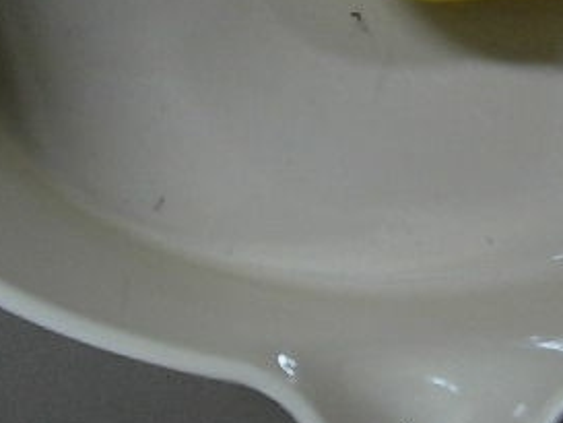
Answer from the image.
Tell me the distance from the camera to pixel column 378, row 9.
A) 20 centimeters
B) 13 centimeters
A
depth from camera for pixel column 543, row 223
A) 29 centimeters
B) 13 centimeters
C) 20 centimeters
D) 9 centimeters
C
Give the depth of pixel column 67, row 126 relative to the camera.
A) 20 centimeters
B) 35 centimeters
C) 12 centimeters
A
Range to pixel column 128, row 19?
A) 35 centimeters
B) 20 centimeters
B
What distance separates pixel column 543, row 223 from pixel column 277, row 279?
A) 12 centimeters
B) 6 centimeters
C) 27 centimeters
B
